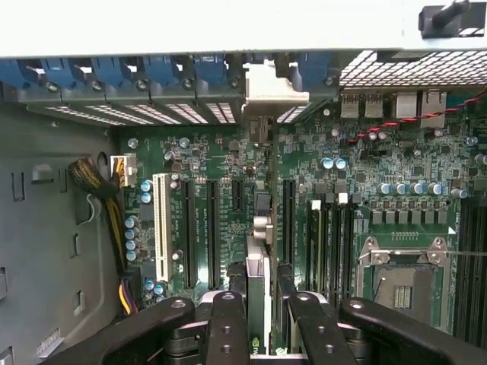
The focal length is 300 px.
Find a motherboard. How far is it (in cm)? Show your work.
Position in the image: (373, 205)
Endpoints: (125, 215), (475, 215)
Apparent span = 475 - 125 = 350 px
Actual span: about 28.4 cm
Depth = focal length * actual span / apparent span = 300 * 28.4 / 350 = 24.3 cm
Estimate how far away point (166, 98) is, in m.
0.13
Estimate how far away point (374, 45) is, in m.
0.09
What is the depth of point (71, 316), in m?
0.19
